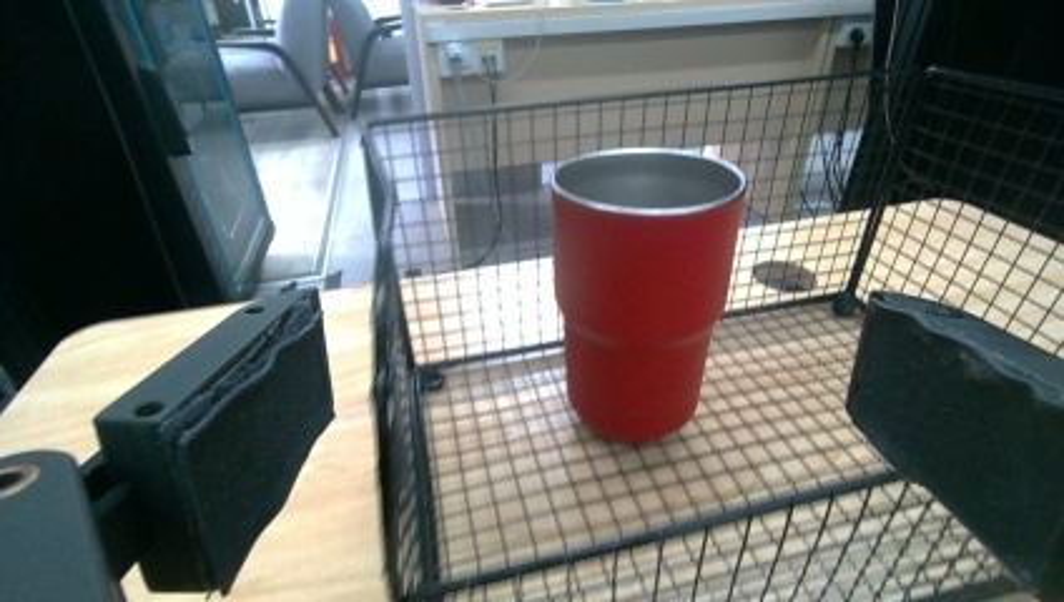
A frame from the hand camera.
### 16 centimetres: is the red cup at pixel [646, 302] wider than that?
No.

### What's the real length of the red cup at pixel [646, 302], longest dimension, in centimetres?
15 centimetres.

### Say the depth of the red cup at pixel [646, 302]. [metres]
0.23 metres.

